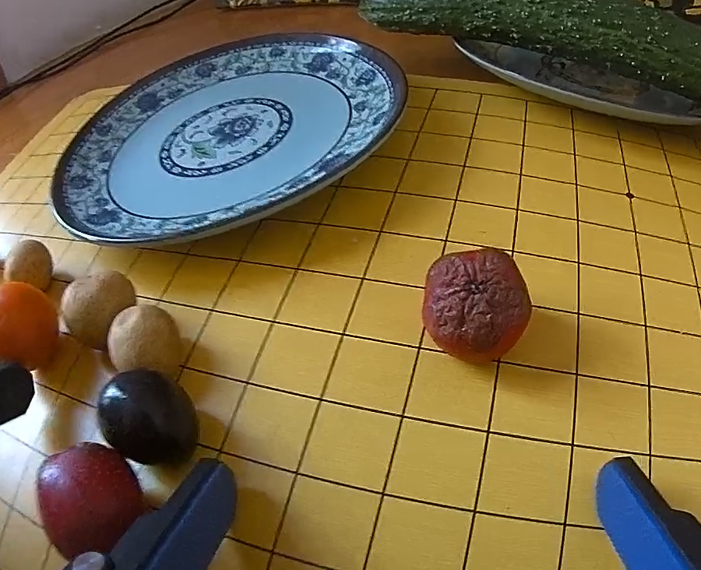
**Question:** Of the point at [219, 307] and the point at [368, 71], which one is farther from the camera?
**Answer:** The point at [368, 71].

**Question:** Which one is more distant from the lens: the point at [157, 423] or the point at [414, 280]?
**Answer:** The point at [414, 280].

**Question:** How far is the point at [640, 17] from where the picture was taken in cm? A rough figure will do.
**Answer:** Approx. 18 cm.

